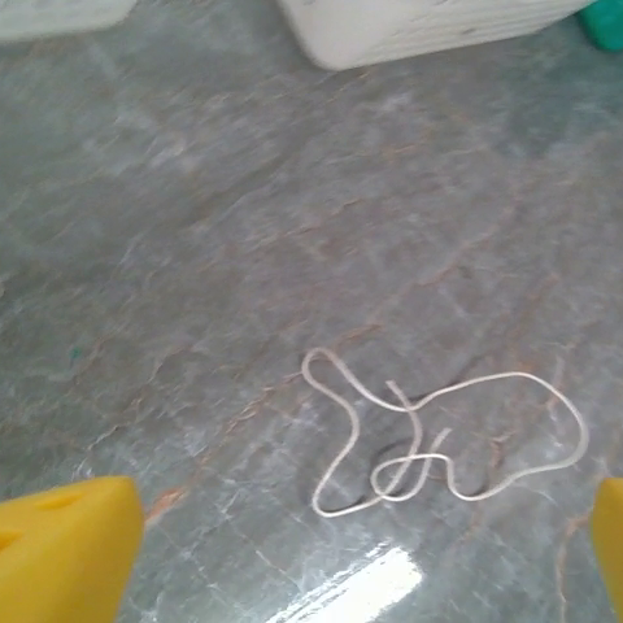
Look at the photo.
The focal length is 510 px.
In gripper-forward terms, how far away is the teal basket located at [619, 25] from the tips (centimetres)? Reply in plain English. Answer: Counting only the direction the gripper points, the teal basket located at [619, 25] is ahead of the jaw tips by 36.4 cm.
Determine the left-right offset of the teal basket located at [619, 25] from the fingertips. Use centimetres. Reply in plain English. Answer: Measured sideways from the fingers, the position of the teal basket located at [619, 25] is 18.7 cm right.
wrist view, how much up or down to line the jaws with the teal basket located at [619, 25] (centimetres)? Reply in plain English. Answer: Seen from the wrist camera, the teal basket located at [619, 25] sits off the gripper axis vertically, at 10.1 cm up.
On which side, left or right, of the fingers is the white basket located at [343, 33]? Reply in plain English. Answer: The white basket located at [343, 33] is positioned to the gripper's left.
Along the hand's up/down axis, how far is the white basket located at [343, 33] from the gripper's pointing line (centimetres)? Reply in plain English. Answer: According to the wrist camera, the white basket located at [343, 33] sits relative to the claw's center line at 8.6 cm up.
